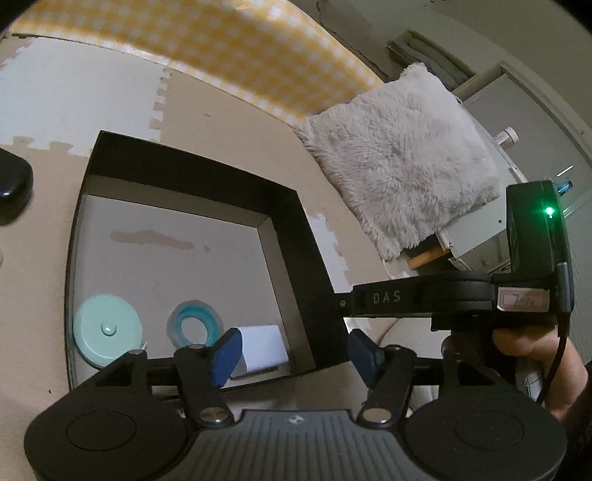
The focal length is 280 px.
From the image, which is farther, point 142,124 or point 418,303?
point 142,124

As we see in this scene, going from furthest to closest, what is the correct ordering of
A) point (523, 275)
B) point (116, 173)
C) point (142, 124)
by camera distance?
1. point (142, 124)
2. point (116, 173)
3. point (523, 275)

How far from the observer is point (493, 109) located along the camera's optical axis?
1.148 m

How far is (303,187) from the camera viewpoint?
1.513ft

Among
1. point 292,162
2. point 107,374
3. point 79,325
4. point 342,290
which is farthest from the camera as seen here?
point 292,162

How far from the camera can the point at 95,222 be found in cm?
18.0

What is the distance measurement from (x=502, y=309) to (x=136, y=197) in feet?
0.914

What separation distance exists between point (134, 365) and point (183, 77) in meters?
0.513

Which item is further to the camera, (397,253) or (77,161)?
(397,253)

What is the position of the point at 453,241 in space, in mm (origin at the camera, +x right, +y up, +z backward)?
(378, 68, -581)

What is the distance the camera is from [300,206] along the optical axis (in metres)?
0.272

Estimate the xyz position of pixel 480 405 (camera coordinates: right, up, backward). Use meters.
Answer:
(0.049, -0.036, -0.055)

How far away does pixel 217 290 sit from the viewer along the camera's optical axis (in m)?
0.239

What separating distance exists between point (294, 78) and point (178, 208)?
0.413 metres

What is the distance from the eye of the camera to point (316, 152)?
555 mm

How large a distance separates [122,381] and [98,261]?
5.34 inches

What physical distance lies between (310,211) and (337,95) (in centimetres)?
31.6

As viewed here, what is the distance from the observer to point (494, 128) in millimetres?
1174

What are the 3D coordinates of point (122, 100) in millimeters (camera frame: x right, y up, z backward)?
(-227, 223, -258)

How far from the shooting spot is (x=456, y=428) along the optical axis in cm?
4.9

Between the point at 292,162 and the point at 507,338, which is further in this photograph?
the point at 292,162

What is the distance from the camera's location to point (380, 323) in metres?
0.414

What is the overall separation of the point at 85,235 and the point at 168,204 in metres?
0.086
